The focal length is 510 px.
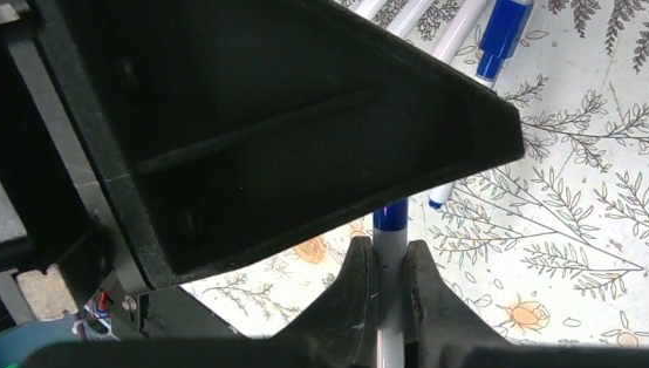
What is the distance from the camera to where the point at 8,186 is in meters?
0.088

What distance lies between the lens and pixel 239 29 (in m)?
0.098

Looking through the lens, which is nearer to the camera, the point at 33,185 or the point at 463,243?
the point at 33,185

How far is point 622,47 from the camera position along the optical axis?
0.604ft

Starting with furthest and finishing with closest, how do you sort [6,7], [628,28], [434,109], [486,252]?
[486,252]
[628,28]
[434,109]
[6,7]

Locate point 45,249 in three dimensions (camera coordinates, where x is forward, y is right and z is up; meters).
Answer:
(0.092, -0.046, -0.011)

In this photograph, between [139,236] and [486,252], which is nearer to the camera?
[139,236]

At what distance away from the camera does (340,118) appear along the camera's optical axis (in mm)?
105

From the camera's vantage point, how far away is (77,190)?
93mm

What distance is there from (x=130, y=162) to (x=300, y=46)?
0.037 meters

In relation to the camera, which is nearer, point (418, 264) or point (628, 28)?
point (418, 264)

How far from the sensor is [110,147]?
3.55 inches

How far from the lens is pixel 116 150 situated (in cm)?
9.0

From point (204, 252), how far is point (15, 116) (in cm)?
3.9

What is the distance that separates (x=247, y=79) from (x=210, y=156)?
17 millimetres

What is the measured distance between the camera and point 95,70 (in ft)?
0.290

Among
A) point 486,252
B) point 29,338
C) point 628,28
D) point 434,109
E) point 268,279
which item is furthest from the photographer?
point 29,338

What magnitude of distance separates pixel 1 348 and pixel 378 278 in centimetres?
83.9

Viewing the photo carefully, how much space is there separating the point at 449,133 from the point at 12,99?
8.0 cm

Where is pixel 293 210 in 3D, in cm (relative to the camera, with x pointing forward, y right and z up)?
(10.7, -0.6, -0.5)

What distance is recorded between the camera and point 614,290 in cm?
21.4

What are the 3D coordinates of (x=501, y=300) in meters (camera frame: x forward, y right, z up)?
(0.253, 0.092, -0.061)
